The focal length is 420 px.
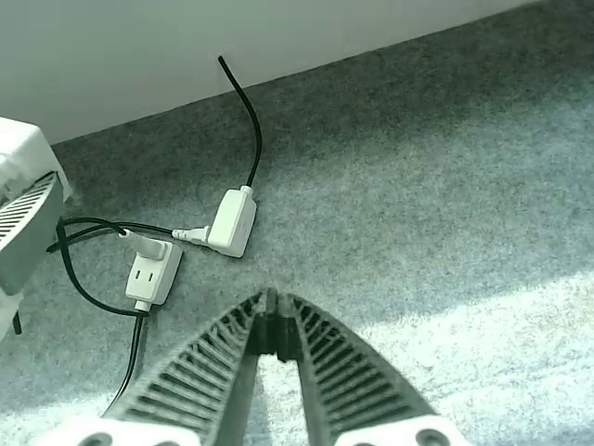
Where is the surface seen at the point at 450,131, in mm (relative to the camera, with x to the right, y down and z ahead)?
(120, -78, 356)

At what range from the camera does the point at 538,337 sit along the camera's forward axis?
0.940 feet

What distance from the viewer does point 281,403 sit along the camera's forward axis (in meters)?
0.296

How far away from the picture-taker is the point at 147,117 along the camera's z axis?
0.418m

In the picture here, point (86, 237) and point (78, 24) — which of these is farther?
point (86, 237)

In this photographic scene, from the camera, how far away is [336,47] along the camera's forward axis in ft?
1.279

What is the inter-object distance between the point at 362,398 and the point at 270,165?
301 millimetres

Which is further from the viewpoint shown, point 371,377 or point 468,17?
point 468,17

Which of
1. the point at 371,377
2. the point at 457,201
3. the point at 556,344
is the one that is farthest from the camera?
the point at 457,201

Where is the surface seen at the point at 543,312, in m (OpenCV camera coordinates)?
(0.163, 0.062, 0.292)

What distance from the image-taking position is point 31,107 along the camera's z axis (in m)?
0.378

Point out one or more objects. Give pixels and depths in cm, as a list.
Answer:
- white corded block (231, 217): 32.8 cm

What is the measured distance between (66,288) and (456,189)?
336 mm

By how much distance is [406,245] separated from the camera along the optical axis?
1.066 feet

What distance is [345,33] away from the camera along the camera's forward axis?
14.87 inches

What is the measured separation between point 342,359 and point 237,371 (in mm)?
25

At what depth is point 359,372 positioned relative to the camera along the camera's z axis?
94 millimetres

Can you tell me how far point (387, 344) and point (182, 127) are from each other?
274 millimetres
